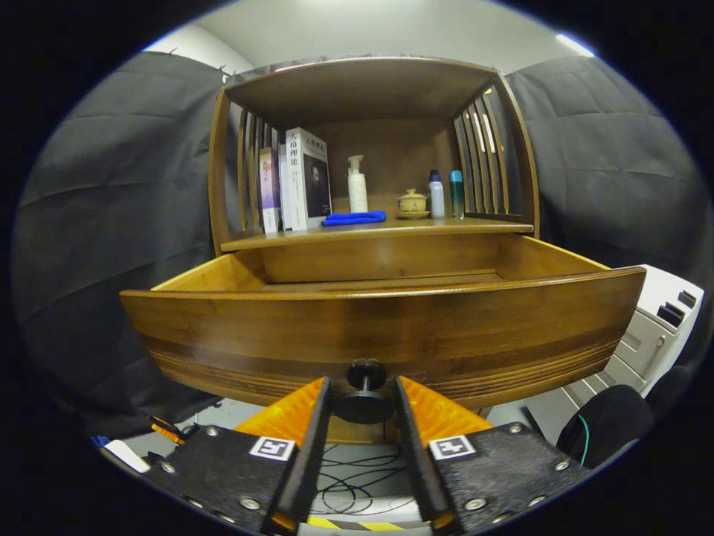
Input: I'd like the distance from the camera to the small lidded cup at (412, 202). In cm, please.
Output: About 54.6 centimeters.
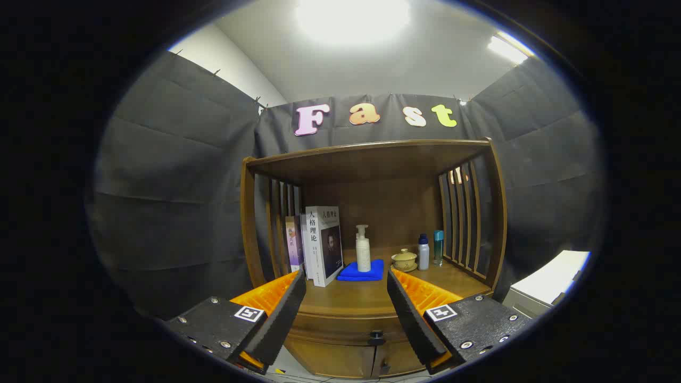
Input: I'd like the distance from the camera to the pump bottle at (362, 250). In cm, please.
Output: About 52.0 centimeters.
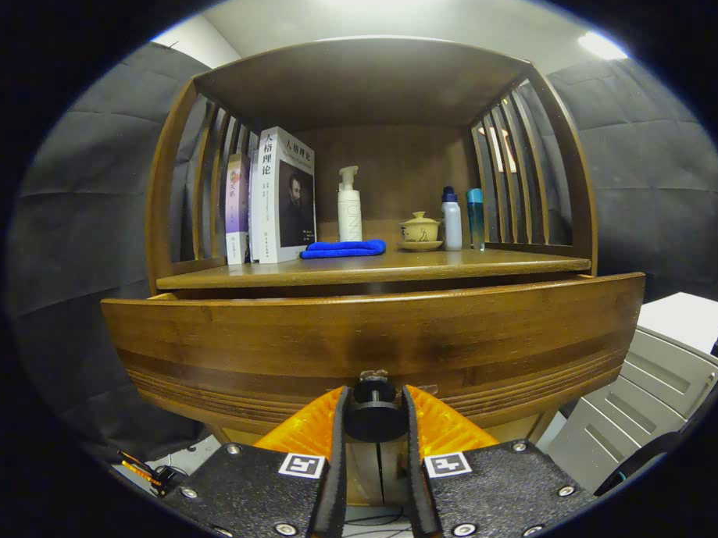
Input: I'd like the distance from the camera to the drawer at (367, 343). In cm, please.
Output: About 15.0 centimeters.
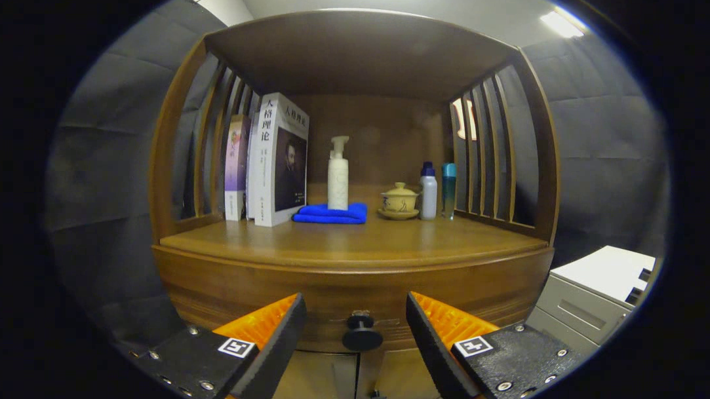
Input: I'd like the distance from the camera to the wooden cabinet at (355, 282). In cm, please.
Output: About 18.6 centimeters.
